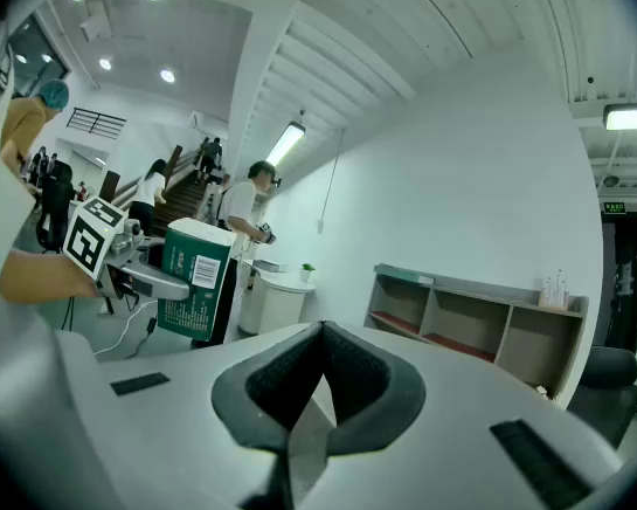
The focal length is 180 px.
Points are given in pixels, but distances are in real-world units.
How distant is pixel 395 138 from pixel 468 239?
101.0 cm

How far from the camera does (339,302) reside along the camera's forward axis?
55.22 inches

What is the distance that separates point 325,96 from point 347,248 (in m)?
1.663

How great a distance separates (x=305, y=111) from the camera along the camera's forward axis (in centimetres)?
177.8

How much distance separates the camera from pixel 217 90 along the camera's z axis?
3.002 metres

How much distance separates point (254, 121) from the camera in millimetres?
2096

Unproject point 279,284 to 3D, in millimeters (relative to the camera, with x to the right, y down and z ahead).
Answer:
(-293, 229, 1331)

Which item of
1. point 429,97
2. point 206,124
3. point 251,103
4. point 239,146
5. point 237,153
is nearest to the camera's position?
point 429,97

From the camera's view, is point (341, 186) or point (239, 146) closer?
point (341, 186)

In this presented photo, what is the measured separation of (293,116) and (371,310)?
2396mm

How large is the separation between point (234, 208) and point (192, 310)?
1263mm

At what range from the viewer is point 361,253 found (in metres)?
1.297

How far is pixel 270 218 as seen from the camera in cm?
398.0

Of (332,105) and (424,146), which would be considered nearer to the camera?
(424,146)

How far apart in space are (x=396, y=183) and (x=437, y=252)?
0.590 m

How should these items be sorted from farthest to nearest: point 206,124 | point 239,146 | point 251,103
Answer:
point 206,124 > point 239,146 > point 251,103

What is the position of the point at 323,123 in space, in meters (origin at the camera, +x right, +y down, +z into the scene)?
(0.049, -1.707, 1.940)

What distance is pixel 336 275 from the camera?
151.4cm

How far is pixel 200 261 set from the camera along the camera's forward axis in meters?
0.198

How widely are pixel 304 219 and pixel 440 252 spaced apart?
1.806m

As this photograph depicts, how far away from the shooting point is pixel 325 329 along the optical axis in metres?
0.106

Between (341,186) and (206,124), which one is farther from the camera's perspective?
(206,124)

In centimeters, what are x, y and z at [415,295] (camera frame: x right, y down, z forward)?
(51.4, 22.3, 86.5)
